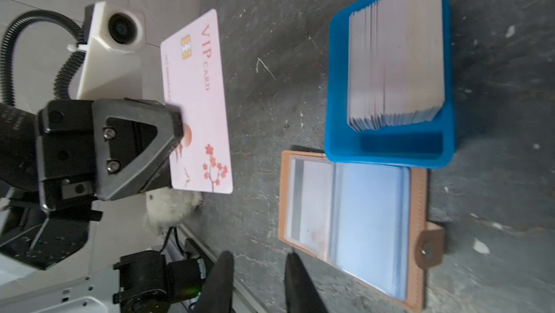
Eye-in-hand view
Query: Estimate the left/right move needed to align the gripper with the small blue plastic tray at (419, 145).
[A] 13 centimeters to the right
[B] 13 centimeters to the left
Result: [A] 13 centimeters to the right
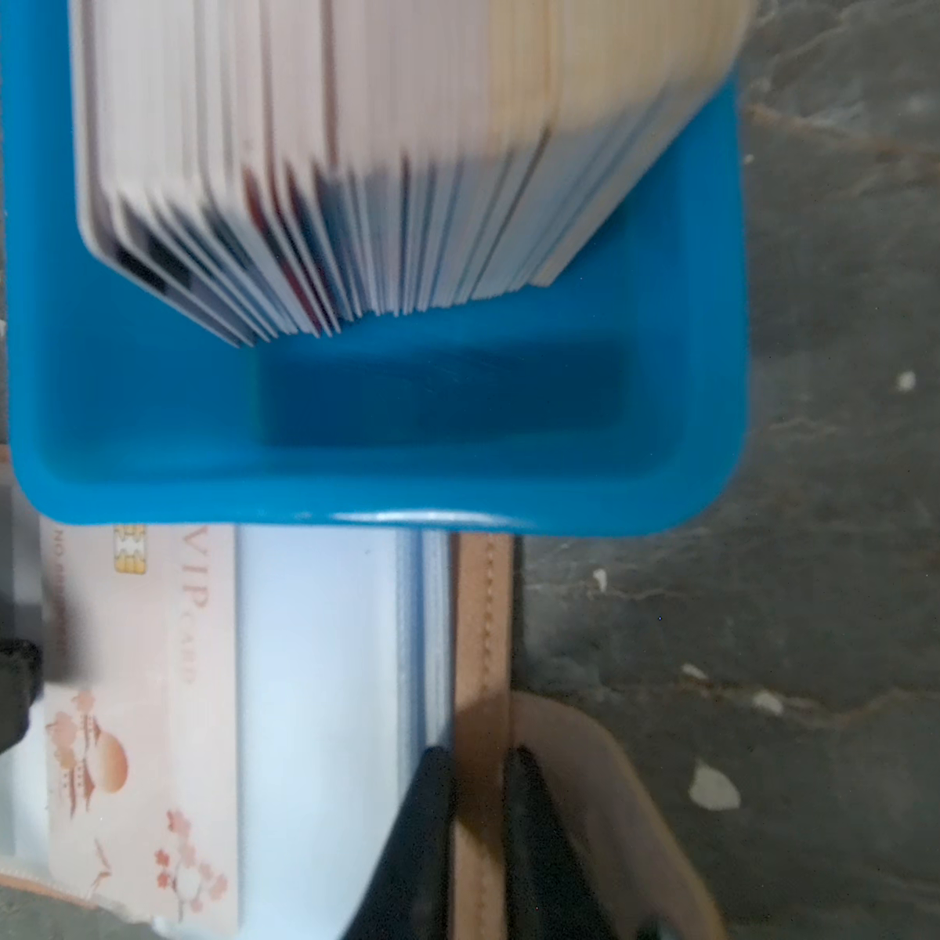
Query: Estimate the left/right move needed to align the gripper with the pale pink credit card at (139, 592).
[A] 8 centimeters to the left
[B] 8 centimeters to the right
Result: [A] 8 centimeters to the left
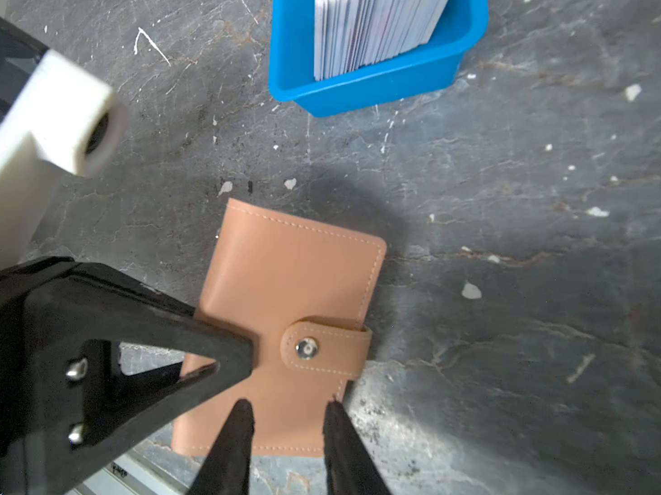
Query: Estimate the left/right move needed to align the gripper with the blue tray at (372, 78).
[A] 4 centimeters to the right
[B] 4 centimeters to the left
Result: [A] 4 centimeters to the right
